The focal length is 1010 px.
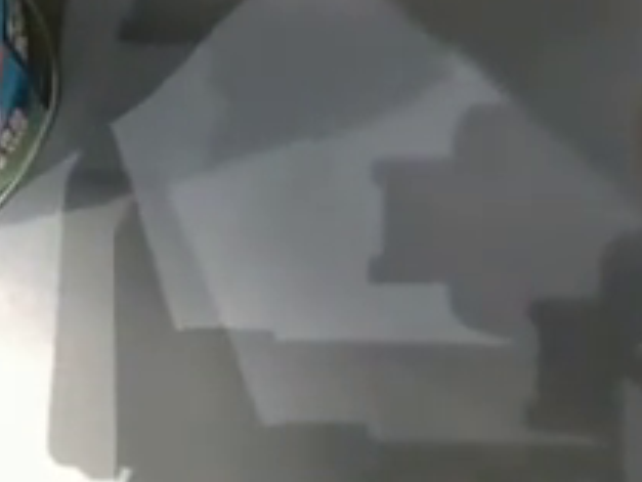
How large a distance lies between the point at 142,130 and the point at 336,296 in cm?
5.4

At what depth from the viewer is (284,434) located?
0.201 metres

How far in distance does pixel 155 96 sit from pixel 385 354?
7.3 centimetres

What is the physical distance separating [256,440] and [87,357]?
1.47 inches

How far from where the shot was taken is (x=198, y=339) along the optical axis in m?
0.203

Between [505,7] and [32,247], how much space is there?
0.379ft

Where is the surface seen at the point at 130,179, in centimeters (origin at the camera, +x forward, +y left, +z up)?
(21.1, 4.1, 1.3)

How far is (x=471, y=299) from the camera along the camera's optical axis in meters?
0.210

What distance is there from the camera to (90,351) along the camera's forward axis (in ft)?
0.663

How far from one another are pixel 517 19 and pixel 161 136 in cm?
8.2

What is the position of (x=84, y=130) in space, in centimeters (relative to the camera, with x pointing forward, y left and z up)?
(21.3, 5.1, 2.4)

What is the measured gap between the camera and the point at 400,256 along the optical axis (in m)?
0.211

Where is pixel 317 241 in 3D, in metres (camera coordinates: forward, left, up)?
(0.210, 0.001, 0.000)

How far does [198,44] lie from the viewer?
0.717 ft

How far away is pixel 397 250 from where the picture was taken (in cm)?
21.1

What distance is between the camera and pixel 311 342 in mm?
205

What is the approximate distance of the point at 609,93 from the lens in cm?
22.2

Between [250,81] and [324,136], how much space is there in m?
0.020
